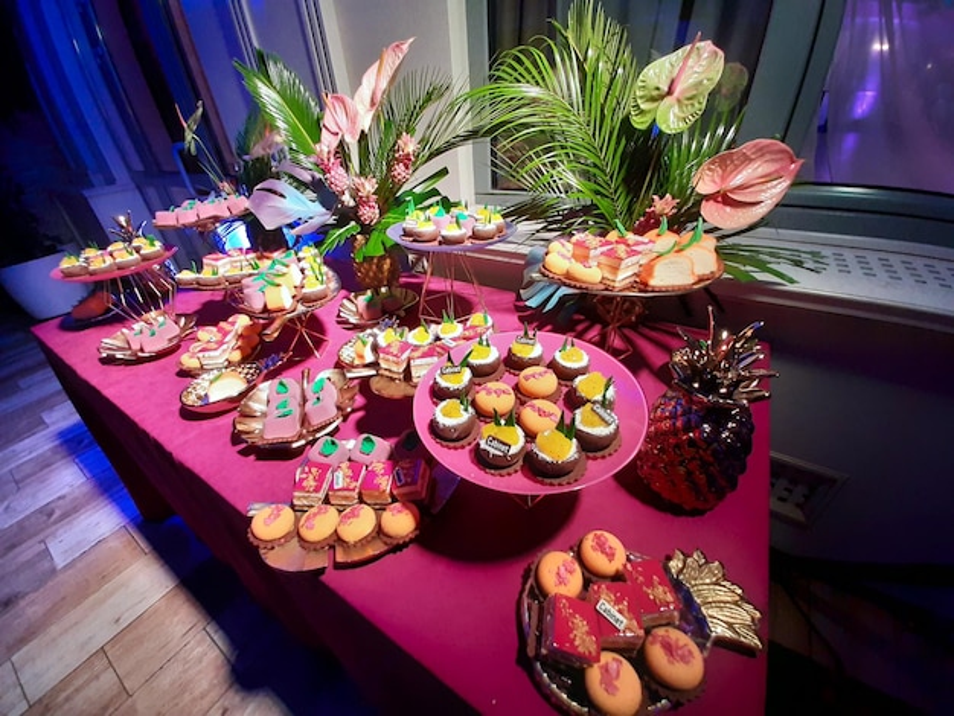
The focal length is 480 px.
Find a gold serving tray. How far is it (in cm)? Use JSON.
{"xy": [305, 436], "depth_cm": 77.4}
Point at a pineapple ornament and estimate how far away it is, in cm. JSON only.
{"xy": [704, 419], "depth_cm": 60.4}
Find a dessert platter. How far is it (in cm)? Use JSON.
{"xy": [529, 413], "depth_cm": 62.8}
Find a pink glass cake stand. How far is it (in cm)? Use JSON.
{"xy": [525, 479], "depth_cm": 55.6}
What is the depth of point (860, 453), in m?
0.96
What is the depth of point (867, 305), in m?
0.82
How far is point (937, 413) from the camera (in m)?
0.86
